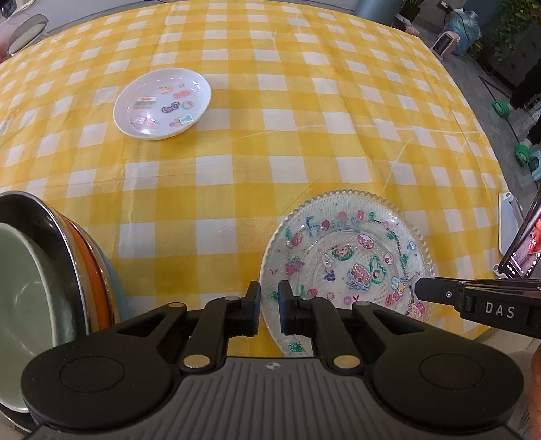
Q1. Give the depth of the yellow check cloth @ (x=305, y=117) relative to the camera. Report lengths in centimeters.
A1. 24.6 centimeters, roughly.

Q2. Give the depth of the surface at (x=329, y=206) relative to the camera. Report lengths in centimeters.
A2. 19.7 centimeters, roughly.

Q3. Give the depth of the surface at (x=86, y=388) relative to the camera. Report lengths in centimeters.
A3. 3.9 centimeters, roughly.

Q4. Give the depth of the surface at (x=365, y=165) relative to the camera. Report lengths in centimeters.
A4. 23.8 centimeters, roughly.

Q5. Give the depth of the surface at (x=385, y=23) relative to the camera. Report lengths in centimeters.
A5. 110.4 centimeters, roughly.

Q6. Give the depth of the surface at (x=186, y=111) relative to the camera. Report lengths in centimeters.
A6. 22.1 centimeters, roughly.

